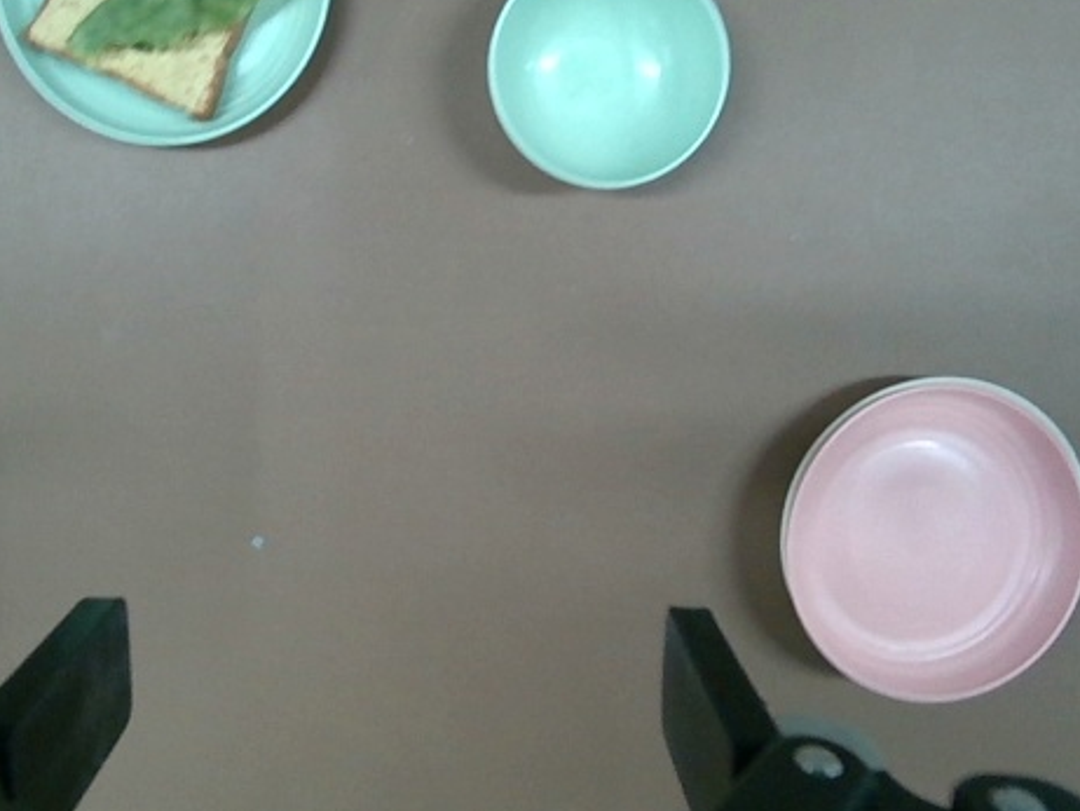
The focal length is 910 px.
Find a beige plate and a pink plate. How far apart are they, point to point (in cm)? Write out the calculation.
Beige plate: at (860, 404), depth ≈ 55.2 cm
Pink plate: at (935, 535), depth ≈ 57.0 cm
Offset in the image plane ≈ 10.2 cm
Depth offset = 57.0 − 55.2 = 1.8 cm
Distance = √(offset in the image plane² + depth offset²) = √(10.2² + 1.8²) = 10.4 cm
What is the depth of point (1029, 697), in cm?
59.4
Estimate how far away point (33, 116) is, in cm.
55.5
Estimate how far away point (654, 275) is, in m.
0.57
